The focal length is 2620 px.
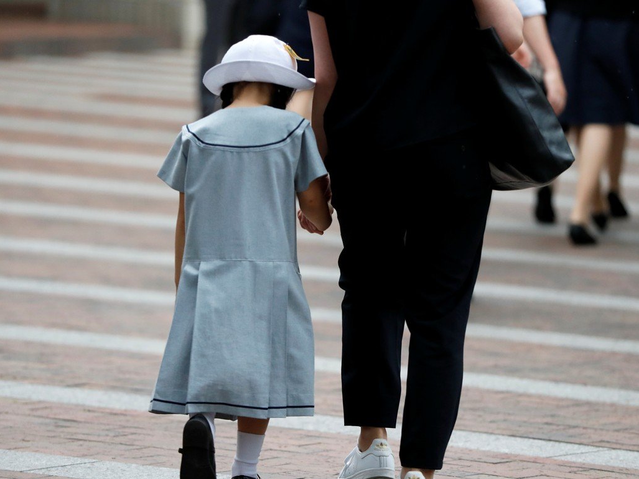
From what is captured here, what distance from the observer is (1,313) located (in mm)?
13100

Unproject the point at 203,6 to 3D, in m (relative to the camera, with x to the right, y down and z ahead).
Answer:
(-1.04, -2.09, 23.46)

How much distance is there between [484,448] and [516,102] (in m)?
2.15

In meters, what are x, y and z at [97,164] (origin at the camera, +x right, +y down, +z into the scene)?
(-1.88, -0.64, 22.23)

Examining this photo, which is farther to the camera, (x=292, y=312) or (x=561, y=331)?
(x=561, y=331)

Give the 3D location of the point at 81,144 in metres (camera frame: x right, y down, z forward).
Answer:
(-2.19, -0.88, 24.12)

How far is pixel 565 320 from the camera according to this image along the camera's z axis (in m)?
13.6

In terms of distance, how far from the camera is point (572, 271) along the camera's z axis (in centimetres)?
1588

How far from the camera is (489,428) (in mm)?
9740

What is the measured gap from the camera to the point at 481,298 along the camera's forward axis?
1444 cm

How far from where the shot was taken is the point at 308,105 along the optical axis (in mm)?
11953

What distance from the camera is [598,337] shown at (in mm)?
12823

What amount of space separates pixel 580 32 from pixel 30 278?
14.1 ft

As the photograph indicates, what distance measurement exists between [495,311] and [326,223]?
6.17 metres

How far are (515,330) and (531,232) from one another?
17.4 ft

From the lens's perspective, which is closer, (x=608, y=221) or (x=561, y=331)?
(x=561, y=331)

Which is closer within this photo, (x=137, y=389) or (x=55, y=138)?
(x=137, y=389)

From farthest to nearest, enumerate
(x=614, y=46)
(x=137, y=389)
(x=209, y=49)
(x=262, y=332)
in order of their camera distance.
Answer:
(x=209, y=49)
(x=614, y=46)
(x=137, y=389)
(x=262, y=332)

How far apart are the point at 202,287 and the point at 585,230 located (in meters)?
10.1

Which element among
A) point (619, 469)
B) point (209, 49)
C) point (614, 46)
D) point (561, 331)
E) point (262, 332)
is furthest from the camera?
point (209, 49)

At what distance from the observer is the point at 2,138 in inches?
951

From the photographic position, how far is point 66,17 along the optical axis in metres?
50.9

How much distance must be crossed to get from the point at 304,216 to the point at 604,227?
421 inches
